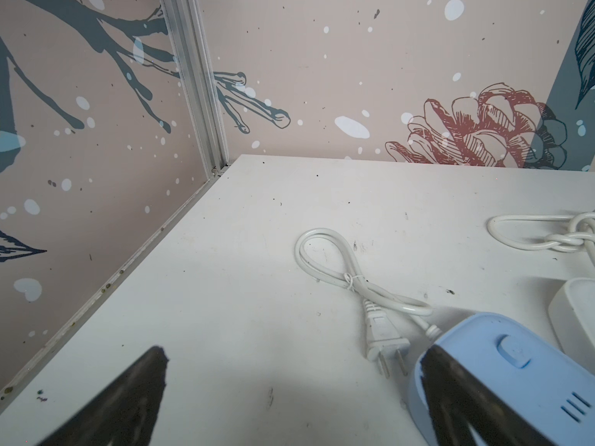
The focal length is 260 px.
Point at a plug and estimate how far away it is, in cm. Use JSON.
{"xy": [387, 344], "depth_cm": 19.0}
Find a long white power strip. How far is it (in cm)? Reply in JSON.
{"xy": [593, 327], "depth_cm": 17.5}
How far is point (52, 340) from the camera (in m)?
0.28
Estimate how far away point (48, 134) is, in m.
0.27
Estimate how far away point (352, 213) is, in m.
0.34
